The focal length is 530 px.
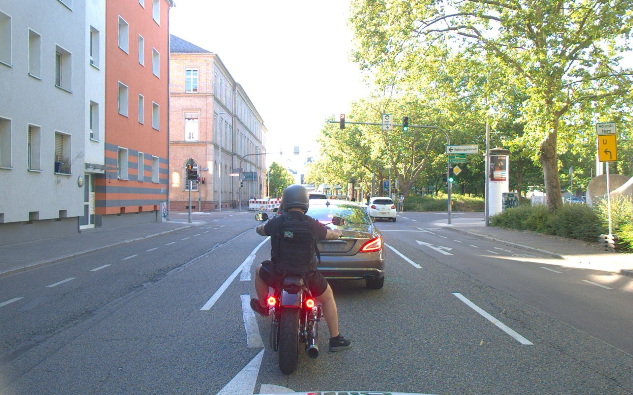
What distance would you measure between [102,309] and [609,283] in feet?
29.0

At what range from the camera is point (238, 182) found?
63284 millimetres

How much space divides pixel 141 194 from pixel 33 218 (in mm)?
9934

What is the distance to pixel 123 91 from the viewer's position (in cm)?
2441

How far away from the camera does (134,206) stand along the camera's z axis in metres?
25.3

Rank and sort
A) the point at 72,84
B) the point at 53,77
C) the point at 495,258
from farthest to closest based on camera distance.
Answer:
the point at 72,84, the point at 53,77, the point at 495,258

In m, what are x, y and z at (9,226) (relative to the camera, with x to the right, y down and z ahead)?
(-8.88, 0.87, 15.13)

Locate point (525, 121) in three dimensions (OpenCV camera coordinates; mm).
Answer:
(7885, -2674, 20612)

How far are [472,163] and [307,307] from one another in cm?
5748

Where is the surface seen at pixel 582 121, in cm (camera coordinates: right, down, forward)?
(1060, -281, 2161)

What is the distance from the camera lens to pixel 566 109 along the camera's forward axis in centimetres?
2136

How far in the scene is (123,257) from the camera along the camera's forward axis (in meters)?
13.5

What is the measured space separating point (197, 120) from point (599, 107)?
35.6 metres

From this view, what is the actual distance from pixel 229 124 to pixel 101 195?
36987 millimetres

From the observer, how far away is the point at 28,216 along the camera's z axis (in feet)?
51.6

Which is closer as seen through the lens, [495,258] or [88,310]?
[88,310]

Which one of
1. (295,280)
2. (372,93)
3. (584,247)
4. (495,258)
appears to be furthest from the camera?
(372,93)

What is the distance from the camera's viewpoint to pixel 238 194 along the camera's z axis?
2464 inches

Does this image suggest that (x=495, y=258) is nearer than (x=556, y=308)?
No

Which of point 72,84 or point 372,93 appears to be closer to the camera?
point 72,84

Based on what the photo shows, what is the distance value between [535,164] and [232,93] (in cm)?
4197

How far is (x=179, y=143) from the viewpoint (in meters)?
47.9

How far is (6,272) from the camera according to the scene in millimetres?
10714
